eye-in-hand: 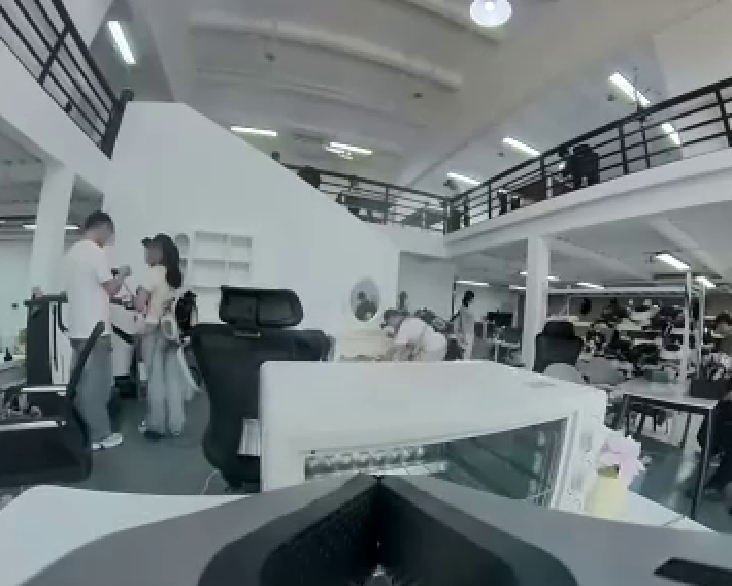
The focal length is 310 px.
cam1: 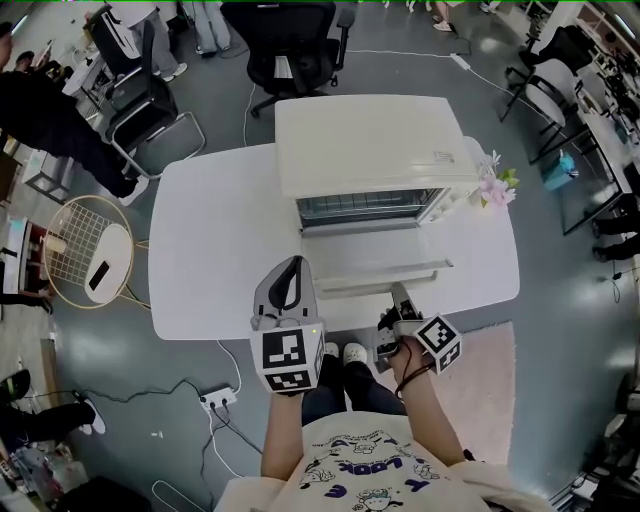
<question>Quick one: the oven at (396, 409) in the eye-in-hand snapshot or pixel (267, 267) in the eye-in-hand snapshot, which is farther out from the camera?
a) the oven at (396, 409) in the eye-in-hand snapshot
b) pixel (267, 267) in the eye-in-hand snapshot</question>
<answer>b</answer>
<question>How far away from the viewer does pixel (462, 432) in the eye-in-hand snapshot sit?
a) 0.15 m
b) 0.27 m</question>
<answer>b</answer>
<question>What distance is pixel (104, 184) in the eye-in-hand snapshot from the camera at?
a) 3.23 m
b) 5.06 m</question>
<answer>a</answer>
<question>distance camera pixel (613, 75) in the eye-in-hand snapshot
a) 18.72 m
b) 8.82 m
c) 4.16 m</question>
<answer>c</answer>
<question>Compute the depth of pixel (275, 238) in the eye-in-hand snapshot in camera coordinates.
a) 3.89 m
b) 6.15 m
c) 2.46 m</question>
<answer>a</answer>
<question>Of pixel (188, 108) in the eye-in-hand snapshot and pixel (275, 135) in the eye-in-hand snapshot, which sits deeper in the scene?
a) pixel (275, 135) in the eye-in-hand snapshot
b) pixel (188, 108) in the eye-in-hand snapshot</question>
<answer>a</answer>
